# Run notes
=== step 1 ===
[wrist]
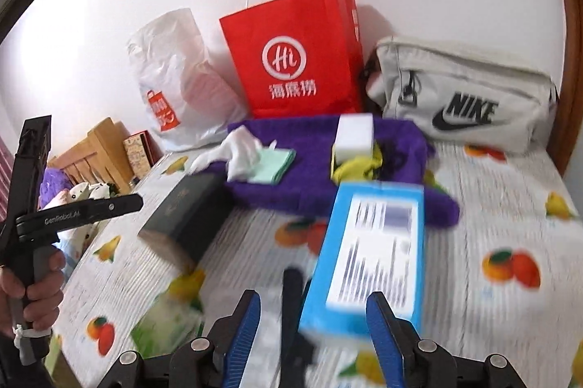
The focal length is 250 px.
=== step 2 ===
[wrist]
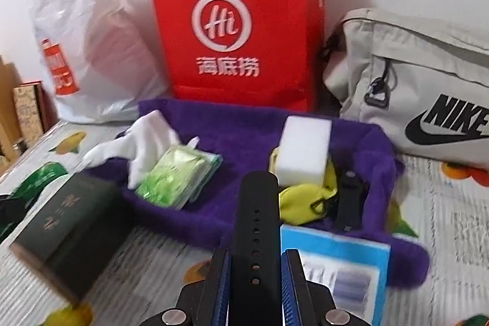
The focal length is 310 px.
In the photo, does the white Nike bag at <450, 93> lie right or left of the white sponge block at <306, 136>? Right
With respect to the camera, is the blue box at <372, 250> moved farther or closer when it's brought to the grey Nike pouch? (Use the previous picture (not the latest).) Farther
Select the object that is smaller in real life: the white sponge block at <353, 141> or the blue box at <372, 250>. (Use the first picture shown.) The white sponge block
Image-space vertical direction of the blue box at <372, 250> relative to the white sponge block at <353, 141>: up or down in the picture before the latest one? Down
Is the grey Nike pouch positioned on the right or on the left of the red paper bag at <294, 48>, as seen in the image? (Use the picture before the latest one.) Right
